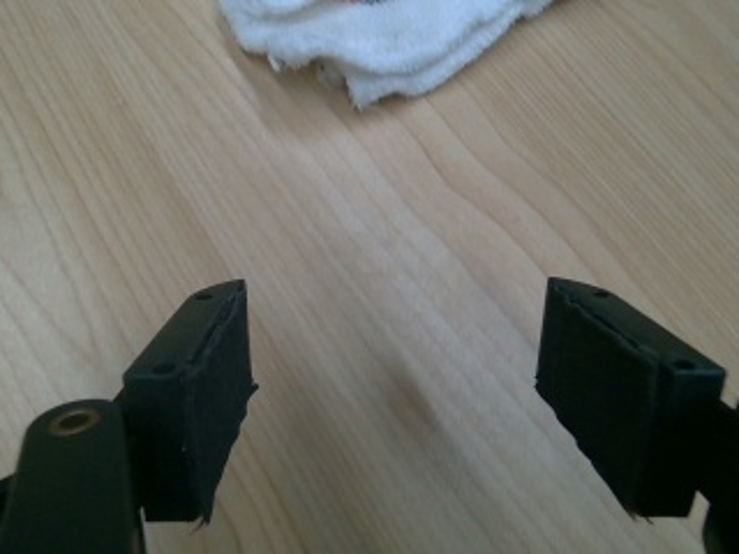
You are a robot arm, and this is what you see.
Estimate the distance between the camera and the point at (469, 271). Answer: Approx. 0.147 m.
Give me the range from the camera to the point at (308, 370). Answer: Approx. 0.127 m.
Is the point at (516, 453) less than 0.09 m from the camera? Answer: No.
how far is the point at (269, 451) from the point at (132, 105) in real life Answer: Approx. 0.102 m.
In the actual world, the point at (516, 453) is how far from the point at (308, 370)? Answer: Approx. 0.059 m.
